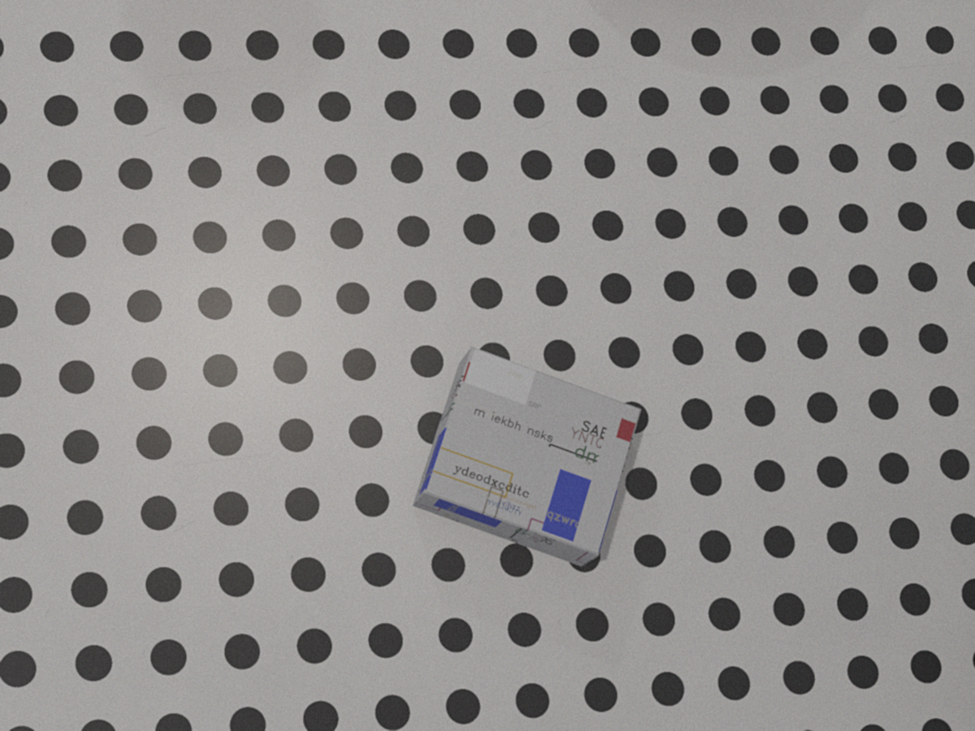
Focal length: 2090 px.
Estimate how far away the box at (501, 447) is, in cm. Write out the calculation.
Real size ≈ 8.5 cm
Edges: (438, 425), (617, 489)
Apparent size = √((617 - 438)² + (489 - 425)²) = 190 px
Depth = focal length · real size / apparent size = 2090 · 8.5 / 190 = 93.5 cm
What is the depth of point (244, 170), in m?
0.970
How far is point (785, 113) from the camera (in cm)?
104.2
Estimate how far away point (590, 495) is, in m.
0.933
